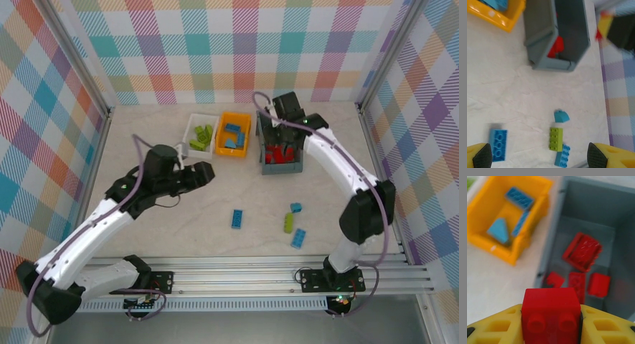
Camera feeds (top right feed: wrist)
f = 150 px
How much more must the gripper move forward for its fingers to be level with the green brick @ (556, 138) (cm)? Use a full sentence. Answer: The axial distance from the jaws to the green brick @ (556, 138) is 25.7 centimetres.
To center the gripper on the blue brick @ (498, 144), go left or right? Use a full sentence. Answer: Measured against the claw, the blue brick @ (498, 144) lies left.
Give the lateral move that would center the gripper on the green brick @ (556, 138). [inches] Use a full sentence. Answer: The left/right displacement of the green brick @ (556, 138) relative to the tool tip is 1.9 inches right.
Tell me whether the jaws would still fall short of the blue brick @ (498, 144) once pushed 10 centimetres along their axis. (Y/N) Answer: Y
